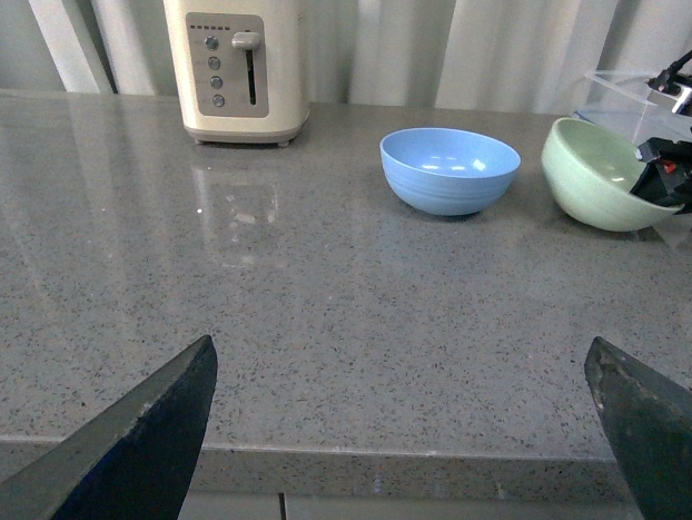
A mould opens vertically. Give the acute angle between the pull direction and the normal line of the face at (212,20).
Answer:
around 88°
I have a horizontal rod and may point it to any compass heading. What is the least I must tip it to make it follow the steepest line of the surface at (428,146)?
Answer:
around 72°
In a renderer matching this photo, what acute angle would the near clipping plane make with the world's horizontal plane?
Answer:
around 57°
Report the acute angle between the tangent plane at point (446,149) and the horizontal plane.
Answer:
around 71°
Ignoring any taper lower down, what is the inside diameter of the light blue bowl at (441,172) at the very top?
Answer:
around 12.9cm
